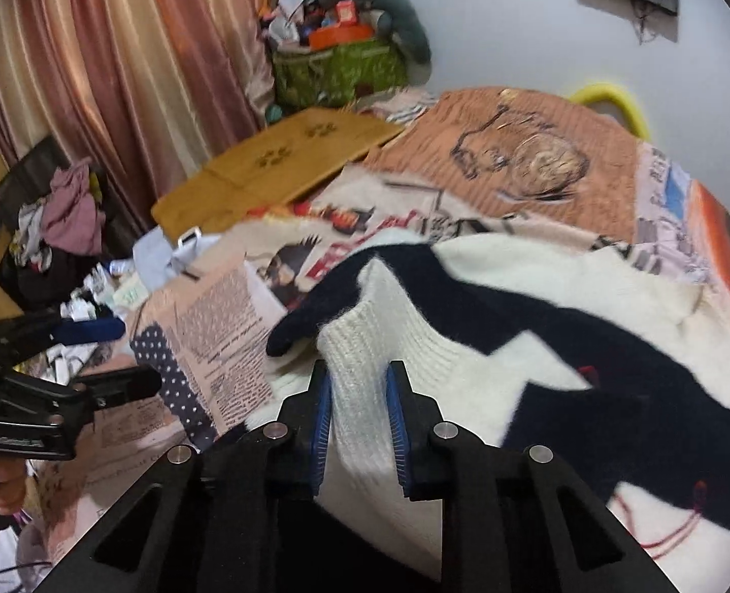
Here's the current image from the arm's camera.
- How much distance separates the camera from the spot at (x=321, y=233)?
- about 32.6 centimetres
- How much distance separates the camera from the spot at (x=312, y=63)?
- about 111.6 centimetres
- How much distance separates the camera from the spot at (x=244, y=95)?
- about 127.0 centimetres
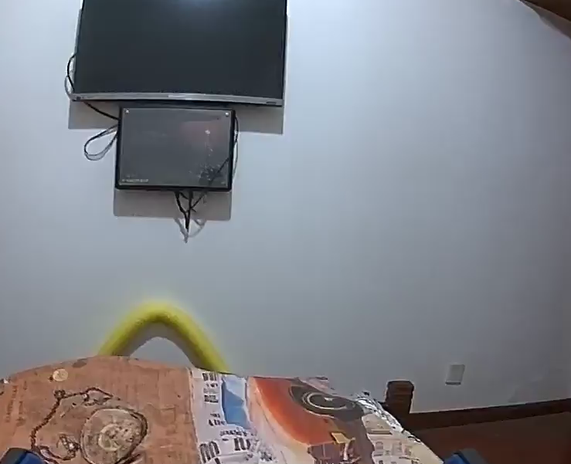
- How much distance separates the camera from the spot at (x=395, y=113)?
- about 181.4 centimetres
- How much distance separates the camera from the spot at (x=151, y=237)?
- about 164.5 centimetres
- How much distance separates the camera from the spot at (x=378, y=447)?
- about 74.4 centimetres
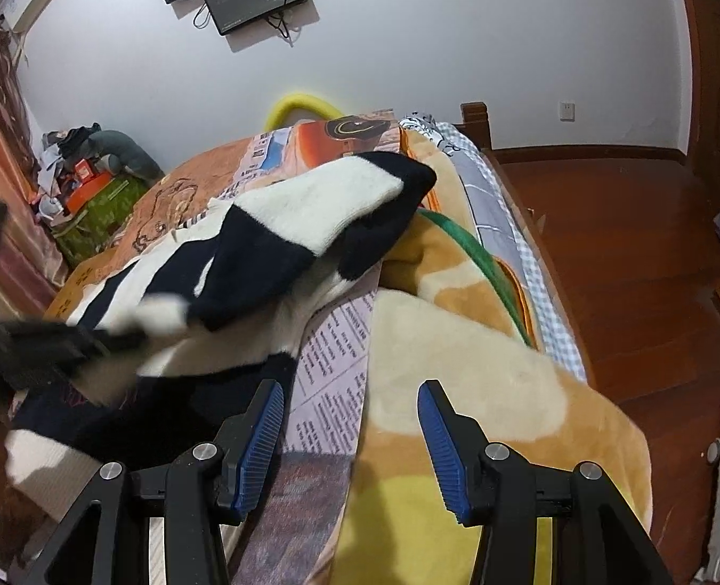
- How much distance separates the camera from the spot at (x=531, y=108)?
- about 121.7 centimetres
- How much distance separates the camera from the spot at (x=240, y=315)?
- about 21.1 centimetres
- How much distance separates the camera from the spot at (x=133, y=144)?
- about 133.0 centimetres
